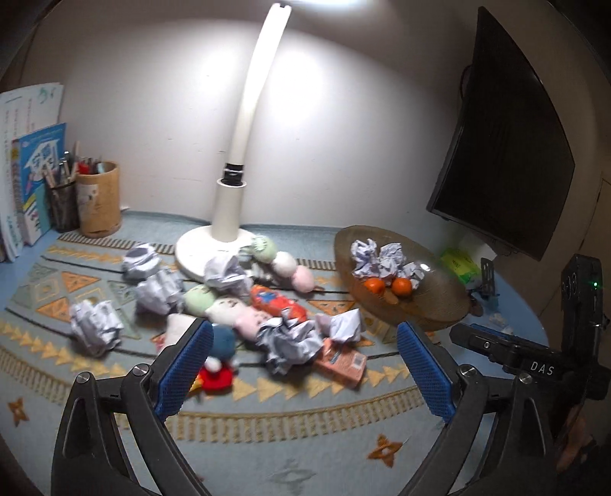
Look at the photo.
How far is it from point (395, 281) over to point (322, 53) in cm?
44.6 cm

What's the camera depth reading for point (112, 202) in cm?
It's about 30.4 cm away.

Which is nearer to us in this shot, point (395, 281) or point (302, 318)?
Going with point (302, 318).

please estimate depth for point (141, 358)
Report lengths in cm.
That's 18.6 cm.

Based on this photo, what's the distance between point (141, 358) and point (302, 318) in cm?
19.6 cm or so.

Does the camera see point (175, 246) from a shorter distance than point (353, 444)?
No.

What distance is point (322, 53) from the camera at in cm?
Estimated at 30.1 cm.

